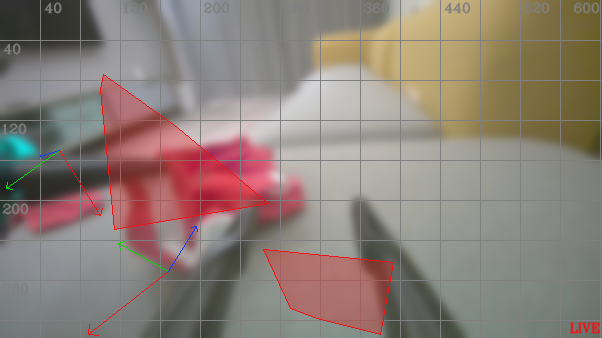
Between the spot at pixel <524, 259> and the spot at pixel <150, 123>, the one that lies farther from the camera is the spot at pixel <150, 123>.
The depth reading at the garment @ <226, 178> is 24 cm.
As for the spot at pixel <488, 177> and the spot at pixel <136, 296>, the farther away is the spot at pixel <488, 177>.
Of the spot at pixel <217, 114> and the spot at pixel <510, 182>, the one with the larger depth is the spot at pixel <217, 114>.
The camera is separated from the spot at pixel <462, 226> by 23 cm.
